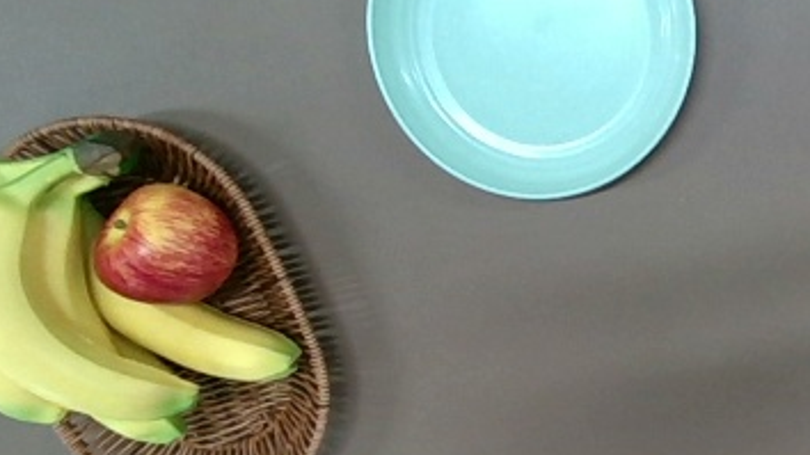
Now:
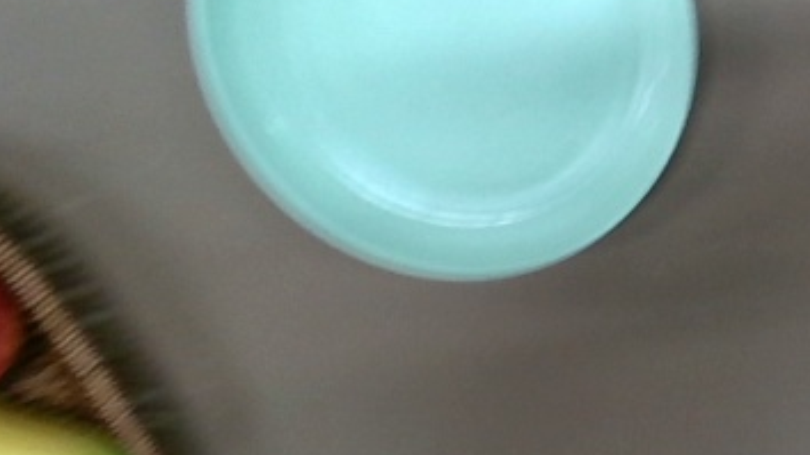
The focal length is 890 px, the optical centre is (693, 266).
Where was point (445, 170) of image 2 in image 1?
[528, 127]
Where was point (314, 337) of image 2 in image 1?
[434, 262]
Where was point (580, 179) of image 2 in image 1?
[621, 128]
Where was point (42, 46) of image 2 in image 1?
[267, 55]
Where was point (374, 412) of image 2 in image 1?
[475, 323]
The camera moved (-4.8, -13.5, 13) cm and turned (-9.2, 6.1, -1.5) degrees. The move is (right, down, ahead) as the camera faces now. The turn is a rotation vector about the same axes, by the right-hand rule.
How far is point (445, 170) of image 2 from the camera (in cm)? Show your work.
Same point in image 1: (528, 127)
Lens distortion: small
Without the rotation = (528, 127) rotated by (9.2, -6.1, 1.5) degrees = (425, -36)
Shift in y = -36 - 170 = -206 px
Pixels from centre = -36 - 266 = -302 px
Depth = (focal length · move down - pixels from centre · move ahead) / shift = (890 · (-13.5) - (-302) · 13) / (-206) = (-12015 - (-3926)) / (-206) = -8089 / (-206) = 39.3 cm
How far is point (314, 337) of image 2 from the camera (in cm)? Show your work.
Same point in image 1: (434, 262)
Lens distortion: small
Without the rotation = (434, 262) rotated by (9.2, -6.1, 1.5) degrees = (325, 106)
Shift in y = 106 - 337 = -231 px
Pixels from centre = 106 - 266 = -160 px
Depth = (focal length · move down - pixels from centre · move ahead) / shift = (890 · (-13.5) - (-160) · 13) / (-231) = (-12015 - (-2080)) / (-231) = -9935 / (-231) = 43.0 cm
